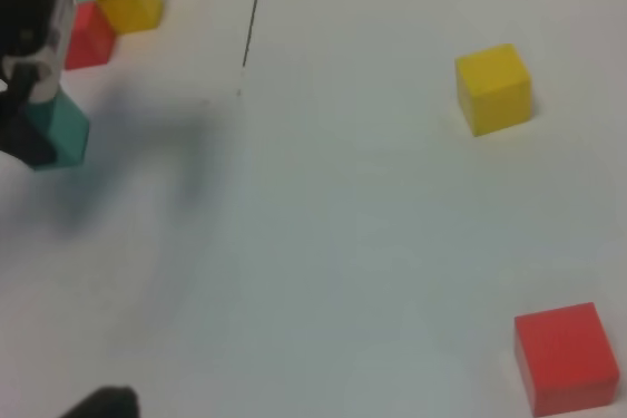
1. In a photo editor, should I drag the teal cube at pixel (60,122) right or left to bring it horizontally closer to the yellow cube at pixel (493,77)?
Right.
2. If the photo were read like a map with north at the top, which of the red block at pixel (562,348) or the teal cube at pixel (60,122) would be further south?
The red block.
3. Tracing a straight line with your finger from the teal cube at pixel (60,122) toward the yellow cube at pixel (493,77), do you move right or left?
Right.
4. With the camera held level facing north, which way from centre lies the red block at pixel (562,348), west or east?
East.
5. Discarding the one that sits lower in the picture, which of the red block at pixel (562,348) or the yellow cube at pixel (493,77) is kept?
The yellow cube.
